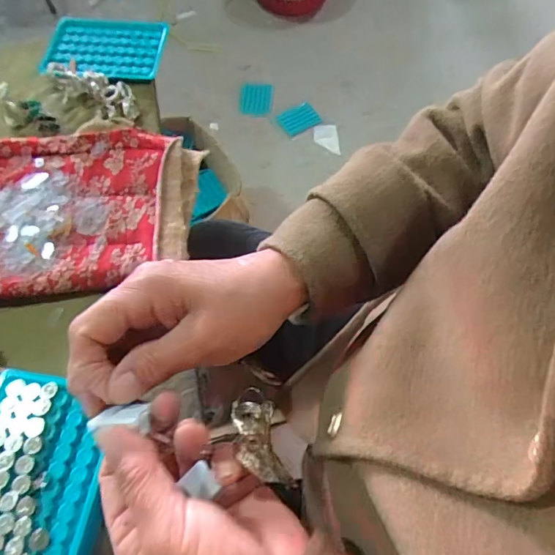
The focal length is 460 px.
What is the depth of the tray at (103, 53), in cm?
52.1
